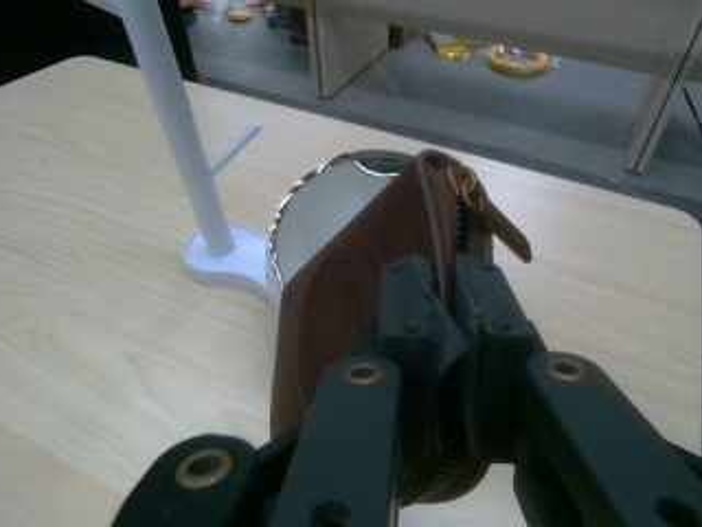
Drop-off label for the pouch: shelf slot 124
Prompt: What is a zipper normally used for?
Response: Opening and closing something

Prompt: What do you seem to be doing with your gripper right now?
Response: I seem to be gripping a brown zippered pouch to pick it up or move it.

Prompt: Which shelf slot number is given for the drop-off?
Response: Slot 124

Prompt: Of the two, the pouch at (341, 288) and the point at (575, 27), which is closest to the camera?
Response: the pouch at (341, 288)

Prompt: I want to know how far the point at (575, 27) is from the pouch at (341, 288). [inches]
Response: 60.7 inches

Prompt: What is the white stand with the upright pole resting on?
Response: The white stand is resting on the light wooden table.

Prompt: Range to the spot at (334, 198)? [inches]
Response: 11.6 inches

